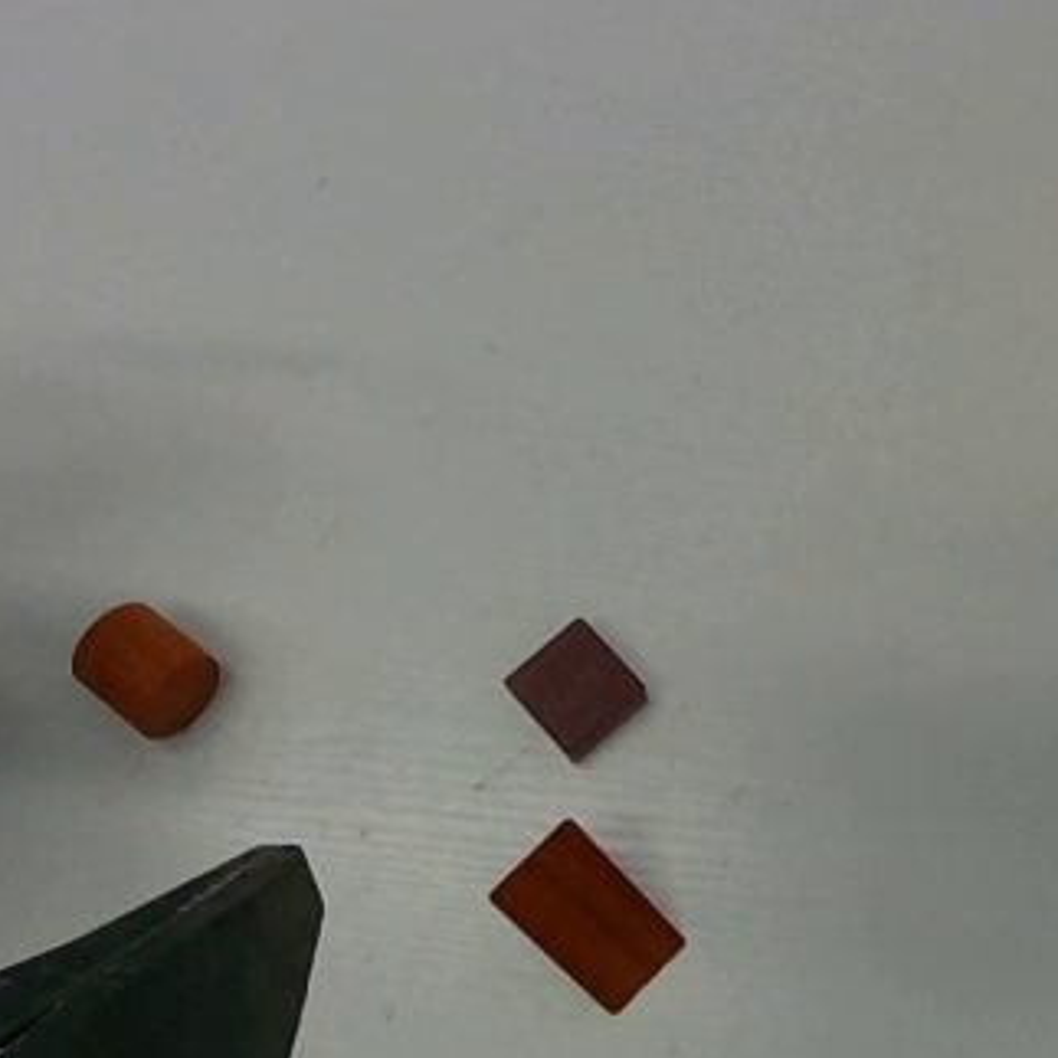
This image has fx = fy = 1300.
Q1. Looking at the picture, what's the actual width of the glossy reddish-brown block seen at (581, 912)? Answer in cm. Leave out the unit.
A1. 2.8

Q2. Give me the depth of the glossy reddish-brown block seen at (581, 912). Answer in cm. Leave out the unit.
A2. 34.2

